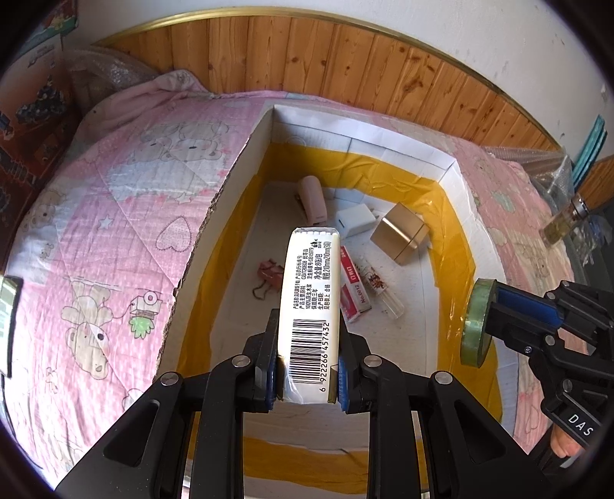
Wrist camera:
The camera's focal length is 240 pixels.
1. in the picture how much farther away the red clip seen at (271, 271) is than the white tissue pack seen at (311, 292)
14.0 centimeters
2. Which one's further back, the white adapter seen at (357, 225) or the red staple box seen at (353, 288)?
the white adapter
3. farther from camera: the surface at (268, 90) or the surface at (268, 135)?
the surface at (268, 90)
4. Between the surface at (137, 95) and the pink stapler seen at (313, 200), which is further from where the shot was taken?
the surface at (137, 95)
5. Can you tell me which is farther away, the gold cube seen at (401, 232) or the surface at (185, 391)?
the gold cube seen at (401, 232)
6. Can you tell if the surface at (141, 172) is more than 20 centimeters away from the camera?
yes
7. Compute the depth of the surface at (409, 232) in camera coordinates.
24.7 centimeters
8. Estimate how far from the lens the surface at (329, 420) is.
18.0 centimeters
